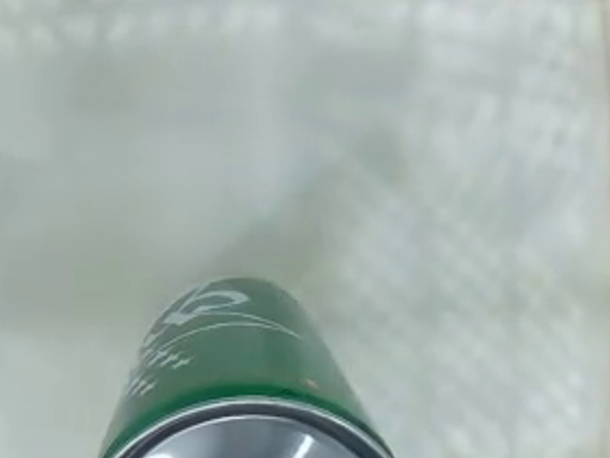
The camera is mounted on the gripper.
Could you check if point (116, 274) is closer to the camera than 46 cm? (yes/no)
yes
Please tell me whether point (604, 324) or point (9, 57) is farther from the camera.
point (604, 324)
How far is point (604, 324) located from point (51, 92), in centimetres? Digits only.
19.8
From this vantage point, how far off is point (498, 300), in centimetres? Digits only.
25.5
Let me know the depth of point (463, 376). Answer in centimetres. Digits only.
25.6
Say the depth of point (77, 144). Answer in centimetres. Digits only.
23.2
